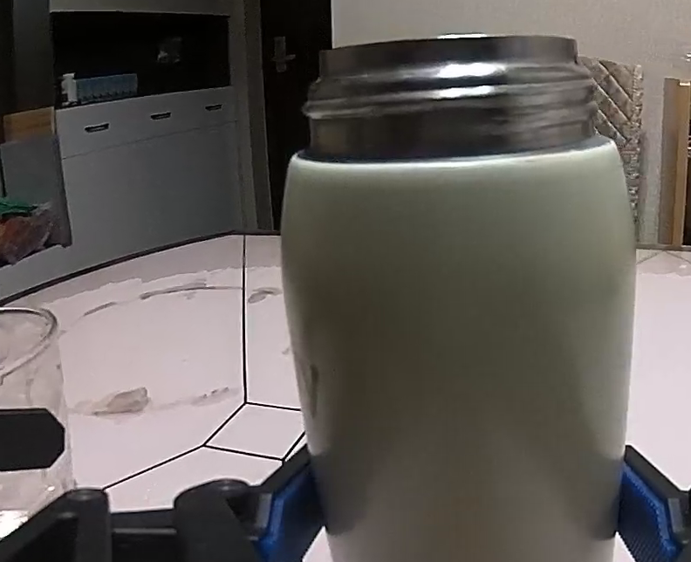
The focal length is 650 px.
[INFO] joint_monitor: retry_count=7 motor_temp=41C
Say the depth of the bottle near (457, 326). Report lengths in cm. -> About 8 centimeters from the camera.
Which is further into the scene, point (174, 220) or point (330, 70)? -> Point (174, 220), I'd say.
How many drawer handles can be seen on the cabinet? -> Three handles
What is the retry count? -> The retry count is 7.
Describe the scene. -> A gripper with blue pads is around a pale green bottle with an open, threaded metal neck, over a white table with dark lines. A clear glass is at the left edge. Behind the table are a light cabinet, a dark door and a pale wall.
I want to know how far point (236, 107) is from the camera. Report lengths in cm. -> It's roughly 300 centimeters from the lens.
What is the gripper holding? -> It is holding a pale green bottle with a bare metal neck.
